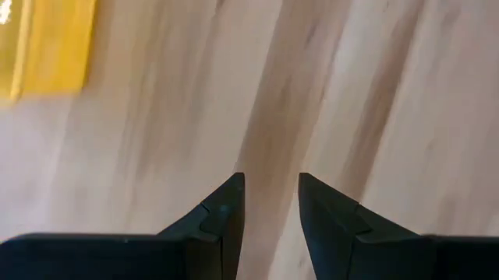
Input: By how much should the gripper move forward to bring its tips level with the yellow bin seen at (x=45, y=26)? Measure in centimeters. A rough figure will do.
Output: Approximately 5 cm.
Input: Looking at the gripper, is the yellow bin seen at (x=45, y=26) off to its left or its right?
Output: Left, no doubt.
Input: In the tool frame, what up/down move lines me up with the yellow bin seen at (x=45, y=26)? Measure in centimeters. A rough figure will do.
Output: Shift 7 cm up.
